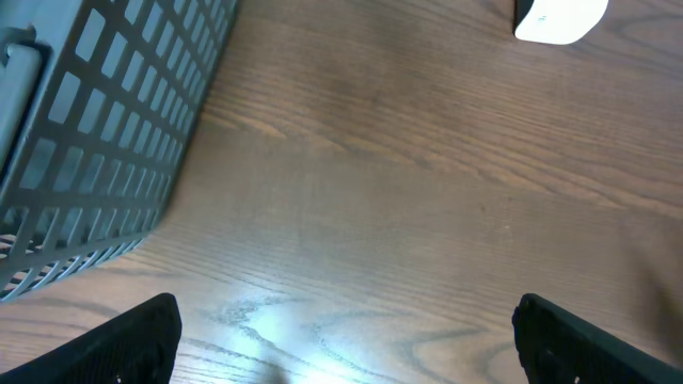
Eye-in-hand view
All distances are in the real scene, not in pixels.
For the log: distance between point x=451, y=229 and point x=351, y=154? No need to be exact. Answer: about 16 centimeters
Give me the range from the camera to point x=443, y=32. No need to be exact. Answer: about 45 centimeters
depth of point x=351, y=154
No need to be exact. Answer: about 43 centimeters
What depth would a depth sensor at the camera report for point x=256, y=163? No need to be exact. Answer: about 42 centimeters
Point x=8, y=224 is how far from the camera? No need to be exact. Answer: about 16 centimeters
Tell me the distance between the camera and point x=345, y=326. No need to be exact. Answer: about 41 centimeters
